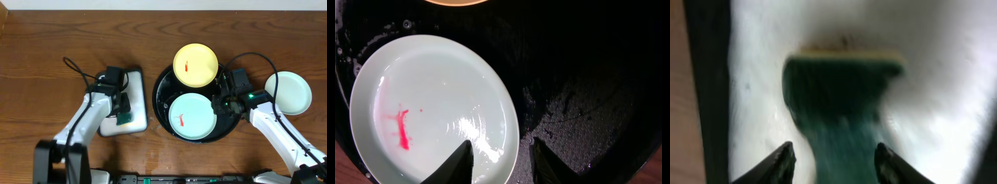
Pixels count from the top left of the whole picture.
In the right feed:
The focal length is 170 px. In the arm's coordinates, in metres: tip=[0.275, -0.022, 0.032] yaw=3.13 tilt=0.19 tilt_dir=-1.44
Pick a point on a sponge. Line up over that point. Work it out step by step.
Sponge: at (843, 87)
Going straight down, the gripper lands at: (834, 129)
Error right in the image ≈ 0.007 m
Error up in the image ≈ 0.032 m
Image right, in the arm's axes = (cos(yaw), sin(yaw)) = (cos(3.13), sin(3.13)) = (-1.000, 0.012)
Image up, in the arm's axes = (-sin(yaw), cos(yaw)) = (-0.012, -1.000)
Move = error right × image right + error up × image up = 0.007 × (-1.000, 0.012) + 0.032 × (-0.012, -1.000) = (-0.007, -0.032) m
Target = tip + move = (0.275, -0.022) + (-0.007, -0.032) = (0.268, -0.054) m
Distance to move = √((-0.007)² + (-0.032)²) = 0.033 m
Lined up before moving (within 0.02 m)? 0.033 ≥ 0.02, so no
